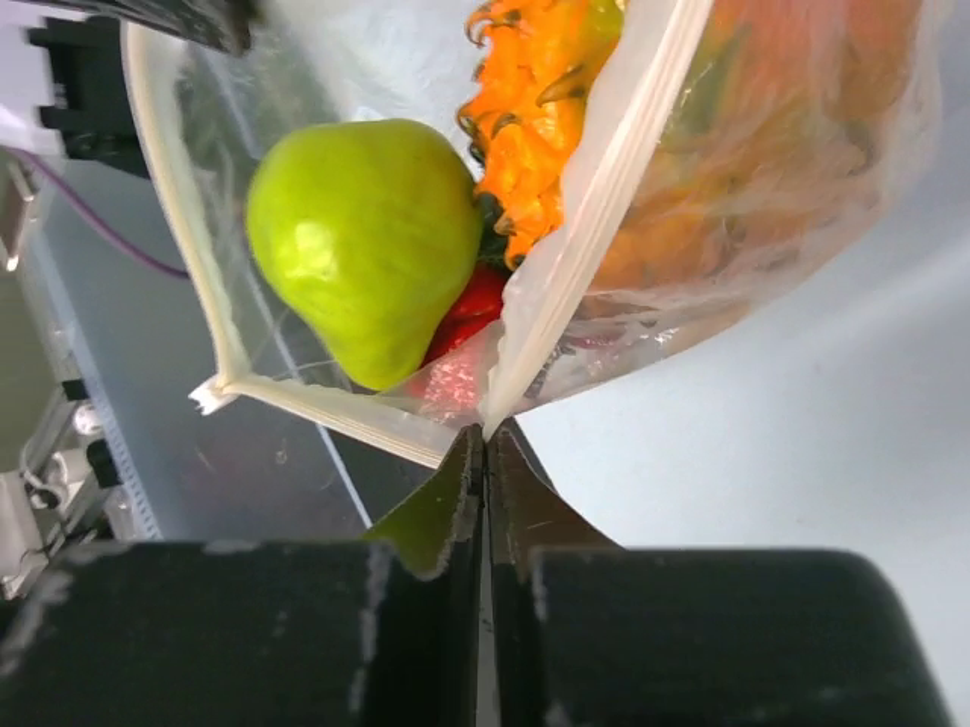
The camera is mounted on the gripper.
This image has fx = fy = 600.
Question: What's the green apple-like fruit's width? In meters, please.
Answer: 0.069 meters

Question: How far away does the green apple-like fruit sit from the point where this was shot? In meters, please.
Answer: 0.163 meters

